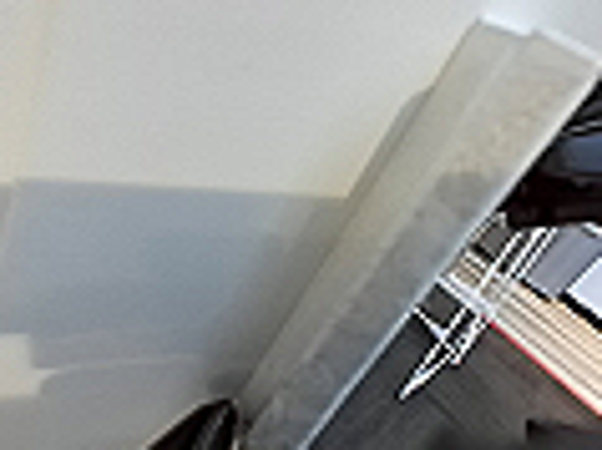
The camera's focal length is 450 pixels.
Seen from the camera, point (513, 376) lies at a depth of 225.5cm.
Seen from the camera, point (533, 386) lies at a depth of 225.5cm.
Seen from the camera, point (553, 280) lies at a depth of 331.3cm.
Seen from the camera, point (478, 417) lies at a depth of 184.3cm.
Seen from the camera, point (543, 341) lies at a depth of 279.0cm.
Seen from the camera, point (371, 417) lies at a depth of 157.7cm.
